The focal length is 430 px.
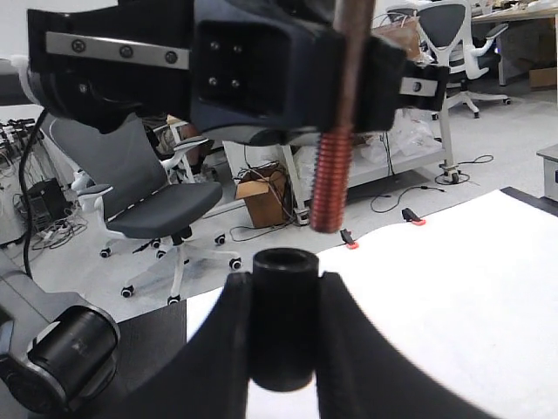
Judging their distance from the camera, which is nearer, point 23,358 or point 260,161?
point 23,358

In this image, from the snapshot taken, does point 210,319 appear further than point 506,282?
No

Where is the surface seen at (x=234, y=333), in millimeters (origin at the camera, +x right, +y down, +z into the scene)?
(-11, 31, 93)

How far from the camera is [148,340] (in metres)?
0.638

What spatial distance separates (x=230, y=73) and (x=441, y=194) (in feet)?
7.808

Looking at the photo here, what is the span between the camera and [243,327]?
101mm

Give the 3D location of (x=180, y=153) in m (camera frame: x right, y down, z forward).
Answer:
(-0.569, -0.209, 2.364)

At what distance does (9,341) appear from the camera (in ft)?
1.282

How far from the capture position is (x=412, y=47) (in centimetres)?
238.4

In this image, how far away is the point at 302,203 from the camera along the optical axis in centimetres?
245.7

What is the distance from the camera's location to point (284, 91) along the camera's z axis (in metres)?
0.143

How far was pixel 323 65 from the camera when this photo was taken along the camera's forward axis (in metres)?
0.134

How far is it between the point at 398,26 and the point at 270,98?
7.955 ft

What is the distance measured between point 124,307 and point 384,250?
1741 millimetres

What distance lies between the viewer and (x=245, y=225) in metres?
2.644

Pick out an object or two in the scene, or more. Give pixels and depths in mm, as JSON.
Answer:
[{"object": "black sleeve", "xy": [283, 327], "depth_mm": 107}]

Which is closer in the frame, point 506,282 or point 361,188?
point 506,282

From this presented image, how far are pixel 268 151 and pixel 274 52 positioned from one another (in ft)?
8.500
